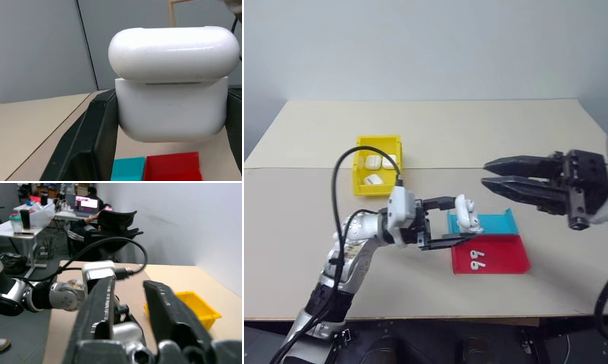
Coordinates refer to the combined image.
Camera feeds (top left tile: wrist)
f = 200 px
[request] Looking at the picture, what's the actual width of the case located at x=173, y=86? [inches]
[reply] Approx. 1.9 in.
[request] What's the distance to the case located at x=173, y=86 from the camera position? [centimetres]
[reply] Approx. 8.4 cm.
